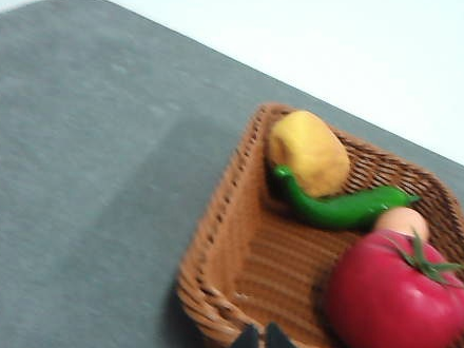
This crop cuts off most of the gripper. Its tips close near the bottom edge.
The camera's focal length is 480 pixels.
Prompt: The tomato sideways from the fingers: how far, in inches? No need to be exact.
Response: Right by 3 inches

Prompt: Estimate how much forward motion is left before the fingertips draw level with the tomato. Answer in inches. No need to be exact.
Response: ~5 inches

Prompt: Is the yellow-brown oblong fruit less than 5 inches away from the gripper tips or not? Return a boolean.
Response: False

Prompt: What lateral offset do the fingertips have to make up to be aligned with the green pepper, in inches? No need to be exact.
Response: Right by 3 inches

